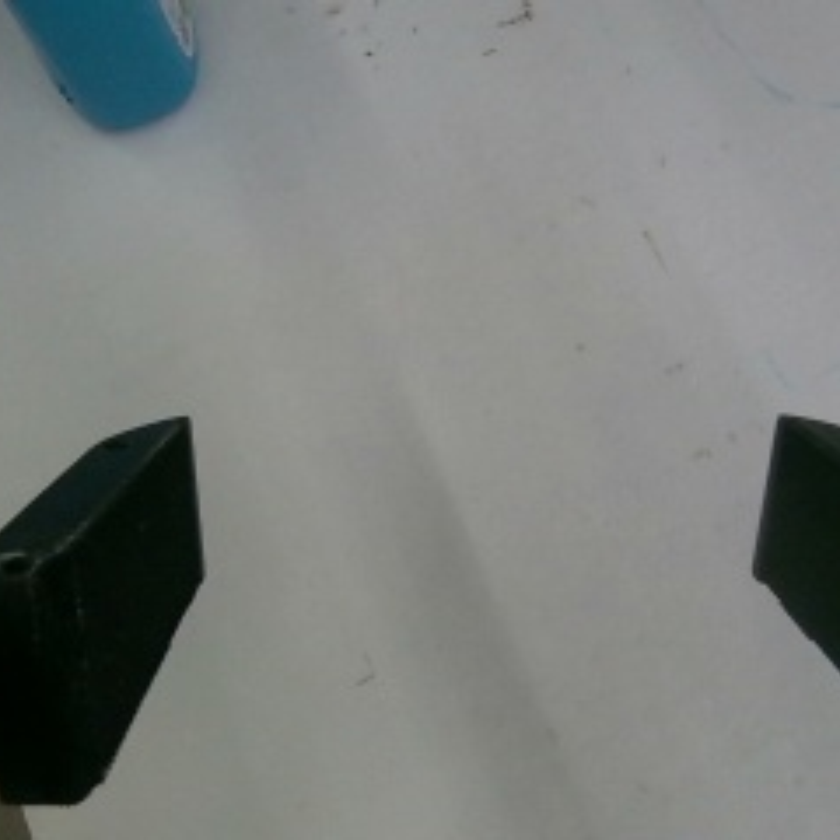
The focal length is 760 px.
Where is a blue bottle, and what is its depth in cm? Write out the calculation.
Location: (117, 50)
Edges: (47, 64), (194, 64)
Span in the image = 194 - 47 = 147 px
Physical span ≈ 4.4 cm
Distance from the camera = focal length · physical span / span in the image = 760 · 4.4 / 147 = 22.7 cm
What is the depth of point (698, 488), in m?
0.222
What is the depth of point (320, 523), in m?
0.222
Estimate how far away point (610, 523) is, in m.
0.220
